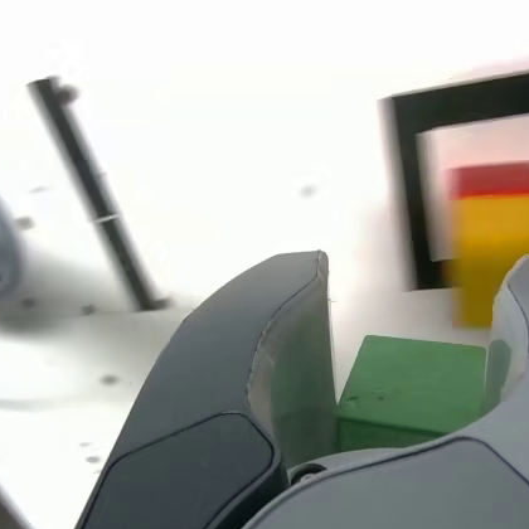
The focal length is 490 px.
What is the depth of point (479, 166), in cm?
23.6
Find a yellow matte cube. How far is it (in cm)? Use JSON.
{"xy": [498, 228], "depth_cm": 18.1}
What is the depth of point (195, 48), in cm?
23.8
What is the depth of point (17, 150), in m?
0.292
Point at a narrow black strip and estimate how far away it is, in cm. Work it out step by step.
Location: (58, 117)
Edge pixels: (40, 79), (150, 309)
Span in pixels = √((150 - 40)² + (309 - 79)²) = 255 px
Actual span ≈ 14.9 cm
Distance from the camera = focal length × actual span / span in pixels = 490 × 14.9 / 255 = 28.6 cm
